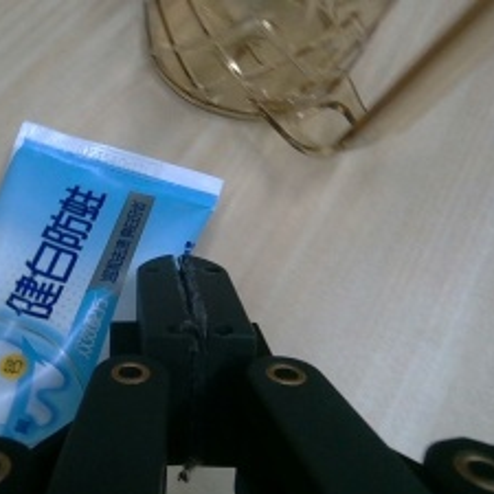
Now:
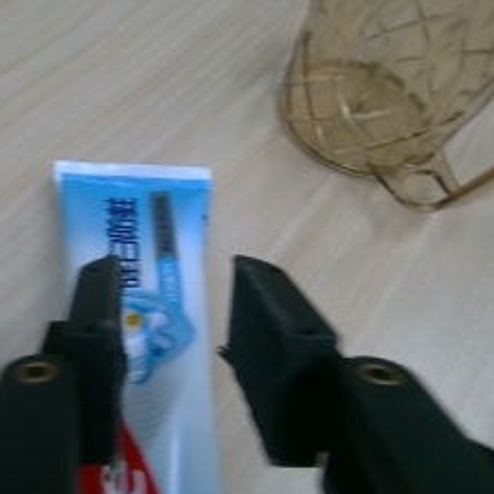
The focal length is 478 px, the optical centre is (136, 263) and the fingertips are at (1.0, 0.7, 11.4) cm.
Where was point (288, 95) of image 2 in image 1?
[147, 23]
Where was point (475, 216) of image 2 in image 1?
[397, 157]
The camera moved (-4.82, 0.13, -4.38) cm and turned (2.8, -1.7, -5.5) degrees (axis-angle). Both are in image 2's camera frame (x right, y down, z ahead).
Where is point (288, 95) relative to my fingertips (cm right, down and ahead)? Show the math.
Match in image 1: (147, 23)
Lens distortion: small
With the camera's turn undone = (147, 23) rotated by (-2.8, 1.7, 5.5) degrees = (182, 54)
Shift in x = 182 − 288 = -106 px
Pixels from centre = 182 − 136 = 46 px
Depth = (focal length × move right − pixels from centre × move ahead) / shift = (478 × (-4.82) − 46 × (-4.38)) / (-106) = (-2303.96 − (-201.48)) / (-106) = -2102.48 / (-106) = 19.8 cm
Right of the camera = (x − centre x) × depth / focal length = (288 − 136) × 19.8 / 478 = 6.3 cm
Down from the camera = (y − centre y) × depth / focal length = (95 − 263) × 19.8 / 478 = -7.0 cm
From the fingertips = (right, down, depth) − fingertips = (6.3, -7.0, 19.8) − (1.0, 0.7, 11.4) = (5.3, -7.7, 8.4) cm
Is that point where the fingertips would close? no
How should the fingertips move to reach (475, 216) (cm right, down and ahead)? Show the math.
Match in image 1: (397, 157)
Lens distortion: small
With the camera's turn undone = (397, 157) rotated by (-2.8, 1.7, 5.5) degrees = (421, 206)
Shift in x = 421 − 475 = -54 px
Pixels from centre = 421 − 136 = 285 px
Depth = (focal length × move right − pixels from centre × move ahead) / shift = (478 × (-4.82) − 285 × (-4.38)) / (-54) = (-2303.96 − (-1248.3)) / (-54) = -1055.66 / (-54) = 19.5 cm
Right of the camera ≈ 14.0 cm
Down from the camera ≈ -2.0 cm
From the fingertips = (right, down, depth) − fingertips = (14.0, -2.0, 19.5) − (1.0, 0.7, 11.4) = (13.0, -2.7, 8.1) cm
Is that point where the fingertips would close? no
